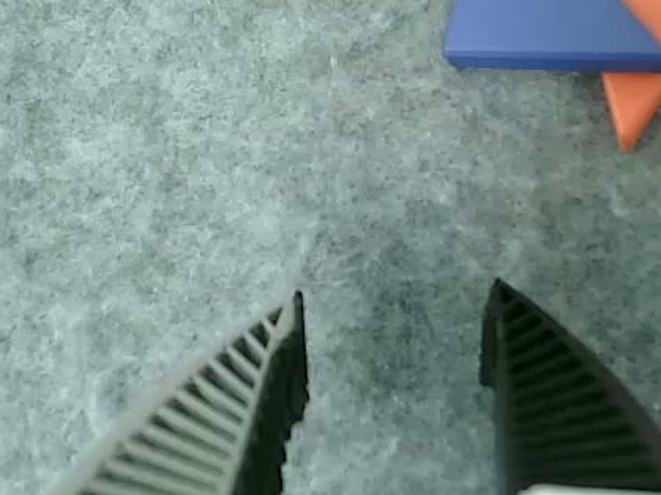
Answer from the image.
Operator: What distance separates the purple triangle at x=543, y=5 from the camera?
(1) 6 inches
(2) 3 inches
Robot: 1
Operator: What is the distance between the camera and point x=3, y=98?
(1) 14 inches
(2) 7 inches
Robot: 2
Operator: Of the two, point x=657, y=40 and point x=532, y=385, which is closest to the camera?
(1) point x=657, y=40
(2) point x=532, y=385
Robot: 2
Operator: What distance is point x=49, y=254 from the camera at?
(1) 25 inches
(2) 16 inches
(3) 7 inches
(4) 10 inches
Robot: 3
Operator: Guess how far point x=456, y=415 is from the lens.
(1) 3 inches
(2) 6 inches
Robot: 2
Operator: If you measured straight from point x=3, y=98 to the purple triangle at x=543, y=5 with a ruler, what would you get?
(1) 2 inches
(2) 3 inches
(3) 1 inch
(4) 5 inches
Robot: 4
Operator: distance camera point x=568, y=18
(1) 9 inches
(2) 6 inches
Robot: 2
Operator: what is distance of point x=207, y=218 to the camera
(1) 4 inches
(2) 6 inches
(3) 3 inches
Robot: 2
